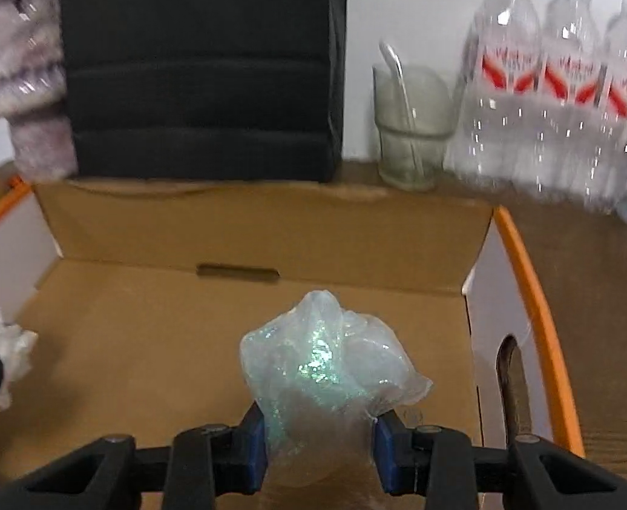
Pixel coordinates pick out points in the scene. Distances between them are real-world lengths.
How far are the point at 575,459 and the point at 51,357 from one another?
11.06 inches

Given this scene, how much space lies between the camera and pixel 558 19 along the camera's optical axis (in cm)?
32.8

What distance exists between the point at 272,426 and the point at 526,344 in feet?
0.403

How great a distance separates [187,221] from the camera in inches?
11.51

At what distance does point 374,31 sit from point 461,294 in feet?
0.910

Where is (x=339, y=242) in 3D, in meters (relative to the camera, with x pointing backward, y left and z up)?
(-0.282, -0.016, 0.008)

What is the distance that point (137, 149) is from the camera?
393mm

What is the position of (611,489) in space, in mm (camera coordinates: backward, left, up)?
(-59, -53, -40)

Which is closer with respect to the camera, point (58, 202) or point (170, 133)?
point (58, 202)

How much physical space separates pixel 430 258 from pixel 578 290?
0.134m

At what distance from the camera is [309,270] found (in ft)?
0.981

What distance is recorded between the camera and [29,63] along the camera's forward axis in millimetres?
358

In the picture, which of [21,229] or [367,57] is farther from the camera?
[367,57]

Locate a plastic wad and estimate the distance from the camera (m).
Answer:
(321, 357), 0.127 m

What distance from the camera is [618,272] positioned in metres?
0.324

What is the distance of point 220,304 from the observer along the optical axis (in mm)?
284

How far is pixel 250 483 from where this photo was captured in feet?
0.287

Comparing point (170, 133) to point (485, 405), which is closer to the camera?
point (485, 405)
